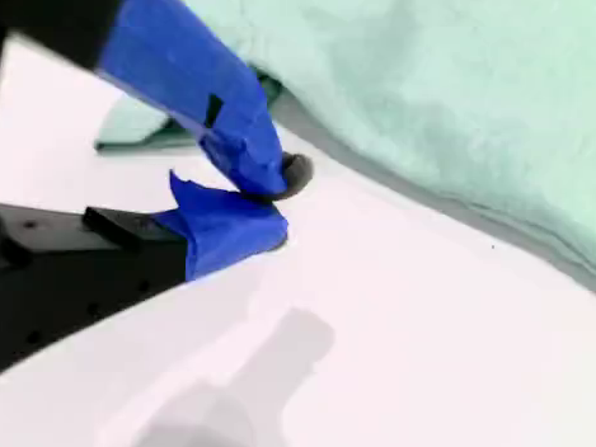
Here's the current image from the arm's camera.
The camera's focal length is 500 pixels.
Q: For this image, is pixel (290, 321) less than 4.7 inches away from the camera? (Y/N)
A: N
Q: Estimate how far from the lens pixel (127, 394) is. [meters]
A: approx. 0.17 meters
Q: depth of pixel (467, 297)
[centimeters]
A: approx. 15 centimeters
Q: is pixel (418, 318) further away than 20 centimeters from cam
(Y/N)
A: N
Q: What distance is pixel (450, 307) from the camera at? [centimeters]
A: approx. 15 centimeters
